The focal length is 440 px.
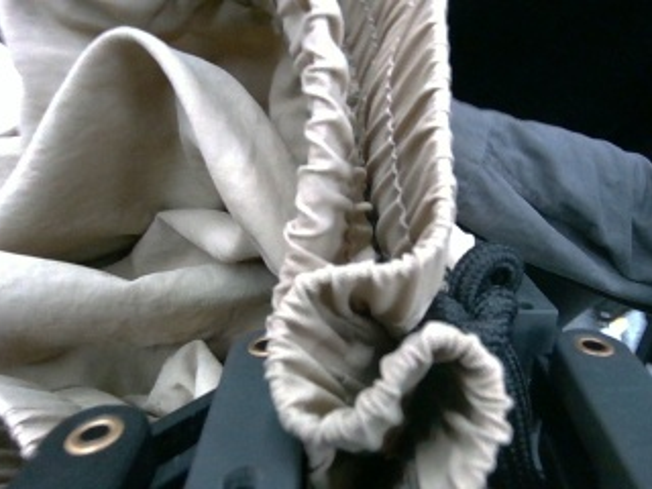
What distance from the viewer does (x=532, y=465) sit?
0.220 ft

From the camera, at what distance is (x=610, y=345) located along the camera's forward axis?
0.067 metres

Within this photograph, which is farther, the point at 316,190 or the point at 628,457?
the point at 316,190

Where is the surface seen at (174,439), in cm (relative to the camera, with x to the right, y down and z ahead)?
(-2.2, 2.9, 6.8)

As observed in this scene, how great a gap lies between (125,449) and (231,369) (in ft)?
0.061

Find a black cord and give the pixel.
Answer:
[479,282]

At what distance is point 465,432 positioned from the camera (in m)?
0.056

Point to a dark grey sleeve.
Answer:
[598,223]

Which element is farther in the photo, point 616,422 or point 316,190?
point 316,190

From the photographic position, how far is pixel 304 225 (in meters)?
0.074

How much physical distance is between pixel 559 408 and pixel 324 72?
0.216 ft

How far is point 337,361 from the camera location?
6.6 cm

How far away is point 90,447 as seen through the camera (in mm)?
57

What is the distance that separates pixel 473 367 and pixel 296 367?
0.94 inches

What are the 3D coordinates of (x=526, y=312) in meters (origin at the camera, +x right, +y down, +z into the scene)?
(0.034, 0.011, 0.071)

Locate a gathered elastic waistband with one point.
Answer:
(384,233)

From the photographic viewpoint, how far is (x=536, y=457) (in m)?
0.069

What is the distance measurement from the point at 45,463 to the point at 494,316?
0.210 feet

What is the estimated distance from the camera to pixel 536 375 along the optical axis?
0.072 m
